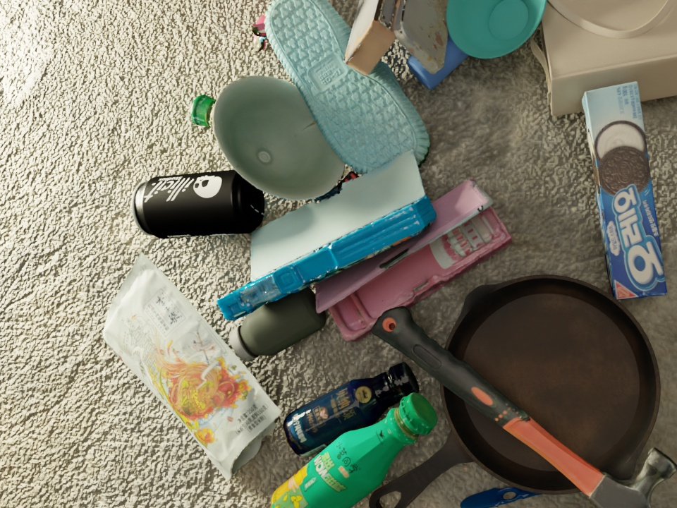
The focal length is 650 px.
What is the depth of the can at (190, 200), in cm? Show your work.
Opposite edges: (132, 207), (265, 200)
True size ≈ 16.7 cm
Size in pixels = √((265 − 132)² + (207 − 200)²) = 133 px
Depth = focal length × true size ÷ size in pixels = 650 × 16.7 ÷ 133 = 81.6 cm
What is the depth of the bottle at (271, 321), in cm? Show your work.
Opposite edges: (231, 347), (315, 303)
True size ≈ 11.4 cm
Size in pixels = √((315 − 231)² + (347 − 303)²) = 95 px
Depth = focal length × true size ÷ size in pixels = 650 × 11.4 ÷ 95 = 78.0 cm
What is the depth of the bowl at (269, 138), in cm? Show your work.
Opposite edges: (235, 80), (309, 199)
True size ≈ 17.3 cm
Size in pixels = √((309 − 235)² + (199 − 80)²) = 140 px
Depth = focal length × true size ÷ size in pixels = 650 × 17.3 ÷ 140 = 80.3 cm
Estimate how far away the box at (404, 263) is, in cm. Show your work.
Opposite edges: (317, 310), (487, 194)
True size ≈ 23.4 cm
Size in pixels = √((487 − 317)² + (310 − 194)²) = 206 px
Depth = focal length × true size ÷ size in pixels = 650 × 23.4 ÷ 206 = 73.8 cm
